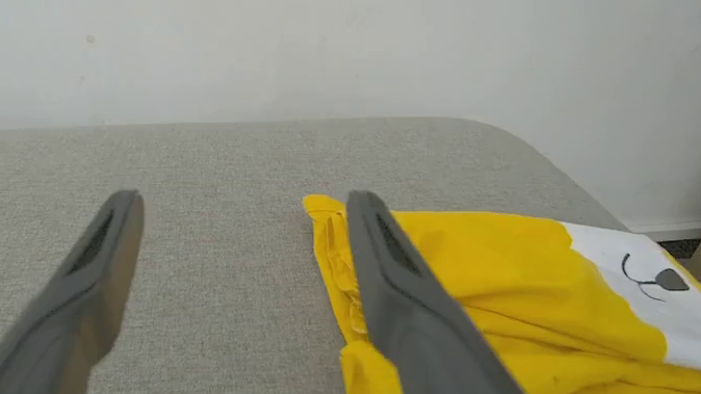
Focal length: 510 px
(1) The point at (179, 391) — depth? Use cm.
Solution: roughly 23.7 centimetres
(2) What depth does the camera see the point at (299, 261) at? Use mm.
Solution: roughly 319 millimetres
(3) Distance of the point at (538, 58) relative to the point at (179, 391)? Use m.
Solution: roughly 0.605 metres
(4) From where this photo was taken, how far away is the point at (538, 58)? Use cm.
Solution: roughly 68.3 centimetres
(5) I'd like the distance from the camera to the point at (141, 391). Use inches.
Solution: roughly 9.2 inches
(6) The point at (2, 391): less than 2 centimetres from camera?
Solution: no
